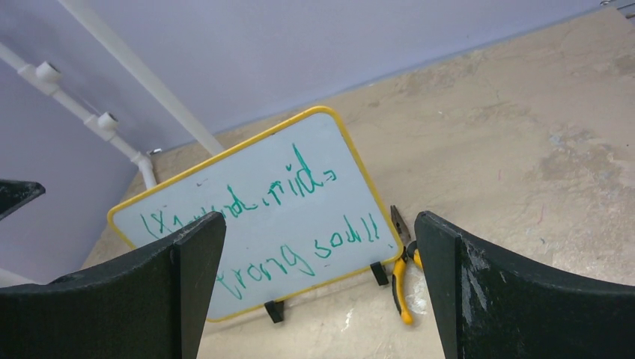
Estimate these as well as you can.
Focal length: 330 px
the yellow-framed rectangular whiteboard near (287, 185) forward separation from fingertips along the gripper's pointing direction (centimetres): 16
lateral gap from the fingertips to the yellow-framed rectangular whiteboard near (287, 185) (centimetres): left by 4
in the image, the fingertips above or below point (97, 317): above
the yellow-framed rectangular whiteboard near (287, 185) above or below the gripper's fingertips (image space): above
